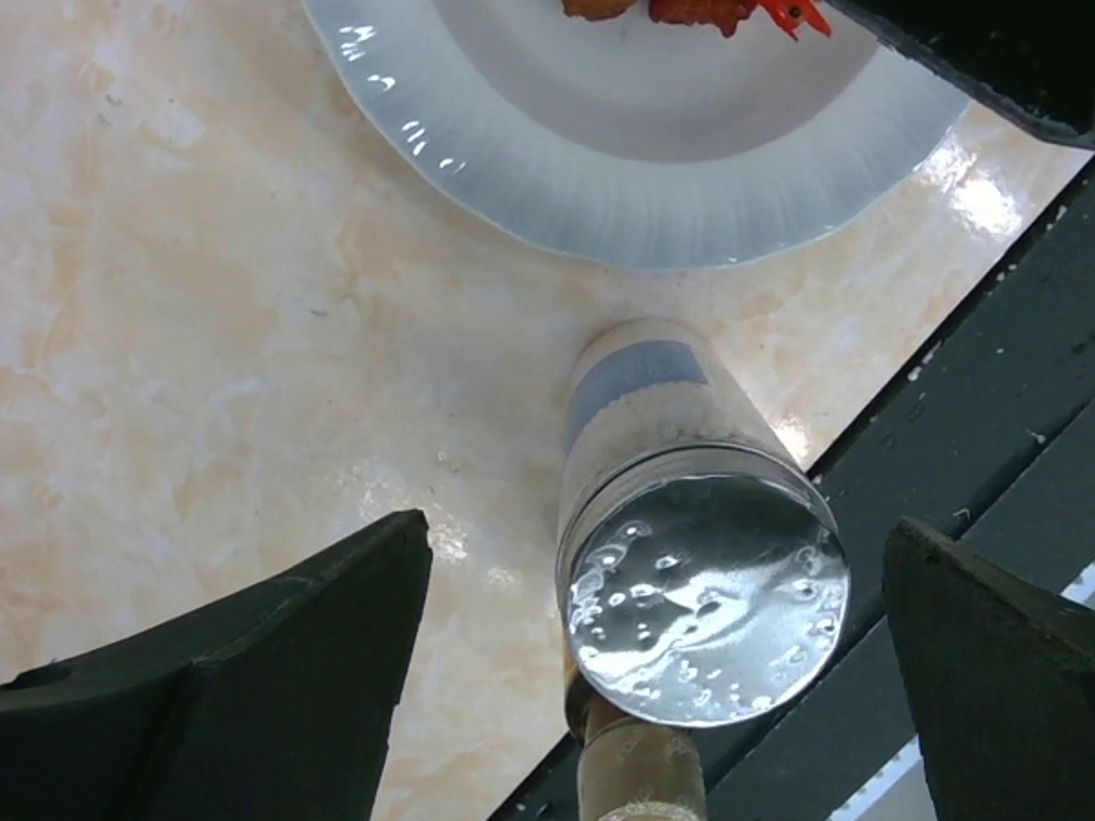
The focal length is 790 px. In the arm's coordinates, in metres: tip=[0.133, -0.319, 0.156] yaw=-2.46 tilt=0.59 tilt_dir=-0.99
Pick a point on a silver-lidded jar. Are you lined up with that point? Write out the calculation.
Silver-lidded jar: pixel (701, 568)
Where the gripper would land: (647, 539)
Gap right in the picture ~ 0.010 m
Gap up in the picture ~ -0.005 m
Picture right, in the arm's axes = (cos(yaw), sin(yaw)) = (cos(-2.46), sin(-2.46)) = (-0.777, -0.630)
Picture up, in the arm's axes = (-sin(yaw), cos(yaw)) = (0.630, -0.777)
Move = gap right * picture right + gap up * picture up = 0.010 * (-0.777, -0.630) + (-0.005) * (0.630, -0.777) = (-0.011, -0.002) m
Goal = tip + move = (0.133, -0.319) + (-0.011, -0.002) = (0.122, -0.321) m
Length of the move = sqrt((-0.011)**2 + (-0.002)**2) = 0.011 m
Lined up (within 0.02 m)? 0.011 < 0.02, so yes
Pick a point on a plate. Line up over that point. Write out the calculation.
Plate: pixel (659, 146)
Where the gripper would land: (647, 539)
Gap right in the picture ~ 0.011 m
Gap up in the picture ~ 0.079 m
Picture right, in the arm's axes = (cos(yaw), sin(yaw)) = (cos(-2.46), sin(-2.46)) = (-0.777, -0.630)
Picture up, in the arm's axes = (-sin(yaw), cos(yaw)) = (0.630, -0.777)
Move = gap right * picture right + gap up * picture up = 0.011 * (-0.777, -0.630) + 0.079 * (0.630, -0.777) = (0.041, -0.068) m
Goal = tip + move = (0.133, -0.319) + (0.041, -0.068) = (0.174, -0.387) m
Length of the move = sqrt(0.041**2 + (-0.068)**2) = 0.079 m
Lined up before the move (within 0.02 m)? 0.079 >= 0.02, so no
